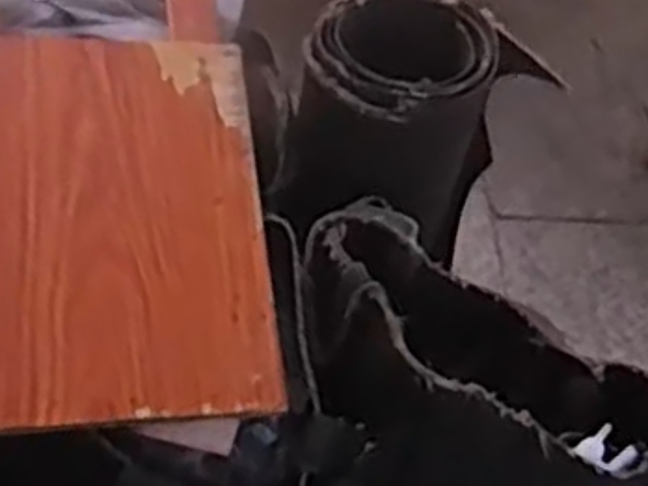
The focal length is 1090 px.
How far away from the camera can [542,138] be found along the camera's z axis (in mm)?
1149

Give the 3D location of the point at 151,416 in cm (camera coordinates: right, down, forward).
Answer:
(-10.6, 10.6, 66.5)

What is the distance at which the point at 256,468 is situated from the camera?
2.353ft

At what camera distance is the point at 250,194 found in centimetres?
74.1

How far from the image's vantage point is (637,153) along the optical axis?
1150 mm

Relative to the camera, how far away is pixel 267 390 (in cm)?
69.5

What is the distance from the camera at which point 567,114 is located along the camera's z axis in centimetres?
118.2

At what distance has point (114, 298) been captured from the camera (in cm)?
68.2

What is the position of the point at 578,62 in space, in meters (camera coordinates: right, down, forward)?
(0.285, -0.204, 1.233)

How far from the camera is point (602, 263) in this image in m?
1.049

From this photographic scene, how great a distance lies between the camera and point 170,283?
699 mm
